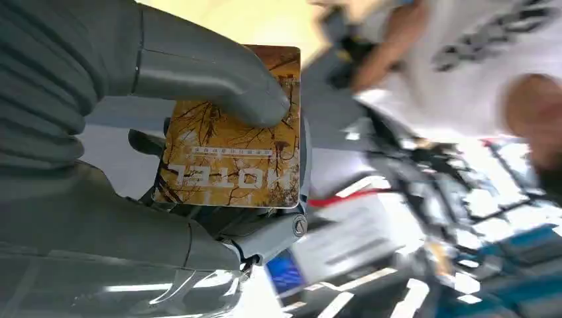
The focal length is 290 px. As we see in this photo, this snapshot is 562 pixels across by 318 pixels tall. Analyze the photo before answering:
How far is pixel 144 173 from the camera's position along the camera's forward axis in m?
2.40

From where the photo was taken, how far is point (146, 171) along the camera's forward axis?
239.6 centimetres

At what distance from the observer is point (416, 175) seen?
1.81m

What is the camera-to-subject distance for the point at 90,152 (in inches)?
72.19

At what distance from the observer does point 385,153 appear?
1.96 metres
